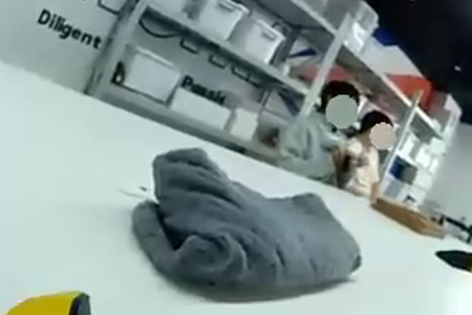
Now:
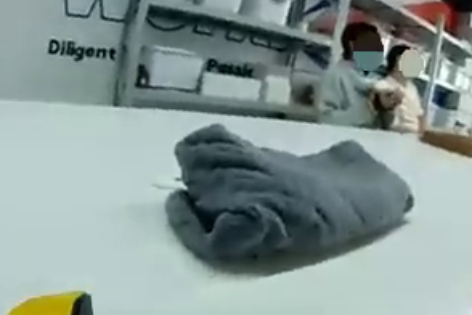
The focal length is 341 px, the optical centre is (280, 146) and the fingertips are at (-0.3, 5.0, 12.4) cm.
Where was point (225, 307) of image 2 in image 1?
out of view
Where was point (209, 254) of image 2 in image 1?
[172, 272]
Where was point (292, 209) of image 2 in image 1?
[256, 246]
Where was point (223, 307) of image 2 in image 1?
out of view
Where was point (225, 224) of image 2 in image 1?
[193, 246]
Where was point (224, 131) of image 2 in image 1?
[205, 157]
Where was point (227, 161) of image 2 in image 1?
[203, 186]
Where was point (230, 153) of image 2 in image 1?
[207, 179]
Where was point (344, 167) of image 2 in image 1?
[304, 217]
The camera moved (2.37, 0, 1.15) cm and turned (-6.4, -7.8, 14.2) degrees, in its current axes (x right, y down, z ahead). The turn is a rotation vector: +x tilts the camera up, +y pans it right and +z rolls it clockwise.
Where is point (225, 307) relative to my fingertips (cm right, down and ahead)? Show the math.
Match in image 1: out of view, so can't triangulate
Estimated depth ≈ 17.9 cm
Right of the camera ≈ -3.1 cm
Down from the camera ≈ 9.2 cm
From the fingertips = (right, down, depth) - fingertips = (-3.1, 9.2, 17.9) - (-0.3, 5.0, 12.4) = (-2.8, 4.2, 5.5) cm
Between the fingers? no
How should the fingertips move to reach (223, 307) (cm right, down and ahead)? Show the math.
Match in image 1: out of view, so can't triangulate
Estimated depth ≈ 17.9 cm
Right of the camera ≈ -3.2 cm
Down from the camera ≈ 9.2 cm
From the fingertips = (right, down, depth) - fingertips = (-3.2, 9.2, 17.9) - (-0.3, 5.0, 12.4) = (-2.9, 4.2, 5.5) cm
Between the fingers? no
